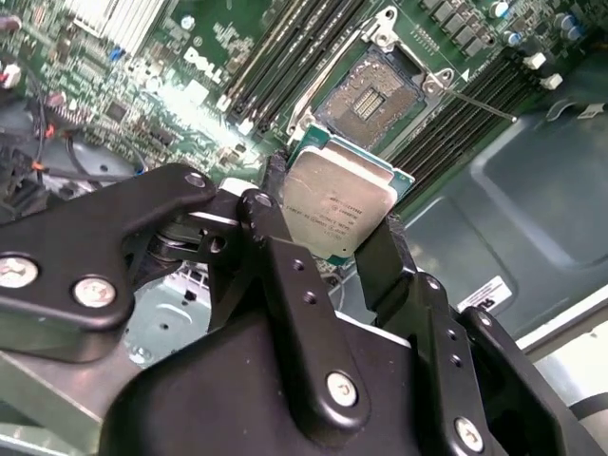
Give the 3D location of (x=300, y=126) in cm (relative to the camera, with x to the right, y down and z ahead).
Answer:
(-0.1, -6.8, 25.9)

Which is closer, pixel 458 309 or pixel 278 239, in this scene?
pixel 278 239

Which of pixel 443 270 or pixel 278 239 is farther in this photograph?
pixel 443 270

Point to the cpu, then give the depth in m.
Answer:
[339, 201], 0.145 m

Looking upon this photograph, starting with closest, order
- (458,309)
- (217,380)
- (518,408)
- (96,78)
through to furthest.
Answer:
(217,380) → (518,408) → (458,309) → (96,78)

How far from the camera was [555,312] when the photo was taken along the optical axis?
0.172 metres

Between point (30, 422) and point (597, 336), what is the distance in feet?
1.523

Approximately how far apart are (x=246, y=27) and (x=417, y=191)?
169 millimetres

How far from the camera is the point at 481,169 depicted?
0.909ft

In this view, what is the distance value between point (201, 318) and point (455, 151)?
0.712 ft

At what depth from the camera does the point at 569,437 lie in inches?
3.20

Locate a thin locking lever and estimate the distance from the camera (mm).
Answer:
(477, 101), 258 mm

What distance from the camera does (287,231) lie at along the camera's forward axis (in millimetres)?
105

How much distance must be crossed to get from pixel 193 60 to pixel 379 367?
22.7cm

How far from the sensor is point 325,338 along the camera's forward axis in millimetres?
71

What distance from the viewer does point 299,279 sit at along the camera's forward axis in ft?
0.273

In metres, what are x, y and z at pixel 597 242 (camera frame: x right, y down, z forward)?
(0.143, 0.008, 0.180)

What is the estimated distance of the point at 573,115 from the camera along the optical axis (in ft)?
0.771

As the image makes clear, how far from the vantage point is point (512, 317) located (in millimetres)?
190
